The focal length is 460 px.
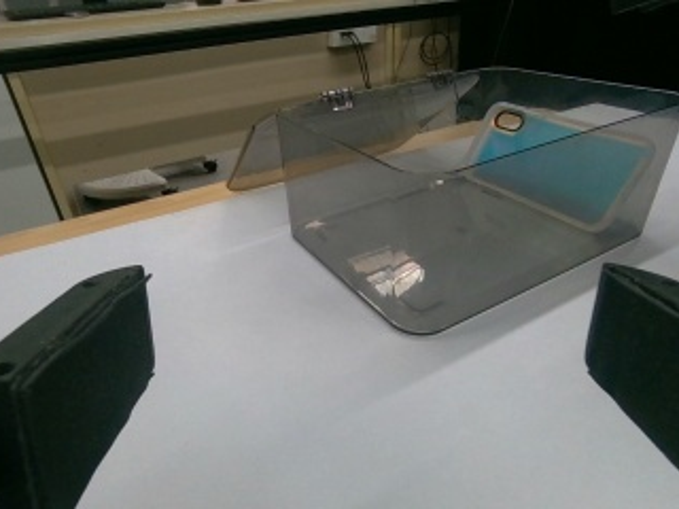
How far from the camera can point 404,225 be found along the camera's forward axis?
22.3 cm

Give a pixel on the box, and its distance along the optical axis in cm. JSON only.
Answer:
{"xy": [461, 244], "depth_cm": 23.8}

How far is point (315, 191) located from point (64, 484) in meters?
0.247

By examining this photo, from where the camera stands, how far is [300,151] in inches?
11.65

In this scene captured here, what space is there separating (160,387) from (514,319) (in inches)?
7.85

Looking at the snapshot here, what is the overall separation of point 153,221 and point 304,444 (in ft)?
0.891

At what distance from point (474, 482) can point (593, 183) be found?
7.33 inches

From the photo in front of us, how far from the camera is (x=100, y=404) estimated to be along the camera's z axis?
7.1cm

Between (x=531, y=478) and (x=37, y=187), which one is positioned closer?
(x=531, y=478)

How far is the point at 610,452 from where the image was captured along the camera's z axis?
19.5 cm

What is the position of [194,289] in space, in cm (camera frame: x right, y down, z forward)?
(-9.9, 2.4, 30.9)

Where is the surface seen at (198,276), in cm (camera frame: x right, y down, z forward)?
(-10.0, 1.6, 32.3)

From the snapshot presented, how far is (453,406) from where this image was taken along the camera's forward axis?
0.716 ft

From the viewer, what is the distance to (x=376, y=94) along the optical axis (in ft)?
1.211

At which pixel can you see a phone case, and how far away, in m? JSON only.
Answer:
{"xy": [556, 168], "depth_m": 0.249}

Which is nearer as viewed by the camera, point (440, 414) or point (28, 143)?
point (440, 414)

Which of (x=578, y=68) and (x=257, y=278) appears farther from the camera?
(x=578, y=68)

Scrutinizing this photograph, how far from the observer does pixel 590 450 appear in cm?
19.6

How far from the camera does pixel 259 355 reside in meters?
0.252
